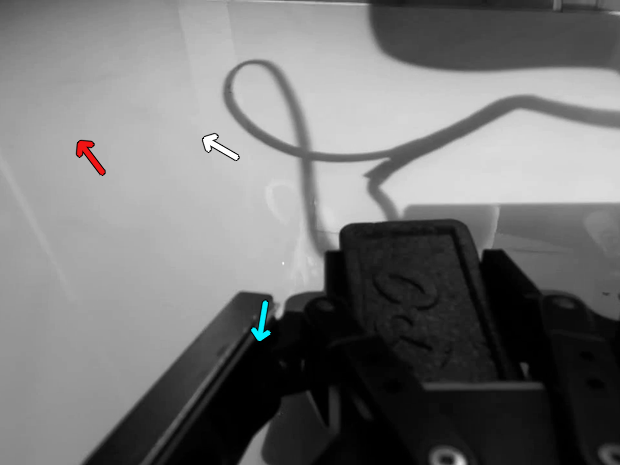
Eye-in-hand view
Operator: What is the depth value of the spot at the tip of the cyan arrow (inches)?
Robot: Around 4.3 inches.
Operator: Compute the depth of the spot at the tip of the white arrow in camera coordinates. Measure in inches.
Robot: 13.4 inches, roughly.
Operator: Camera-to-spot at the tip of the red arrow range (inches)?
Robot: I'd say 13.9 inches.
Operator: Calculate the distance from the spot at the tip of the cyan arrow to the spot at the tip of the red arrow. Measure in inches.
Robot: Just about 11.9 inches.
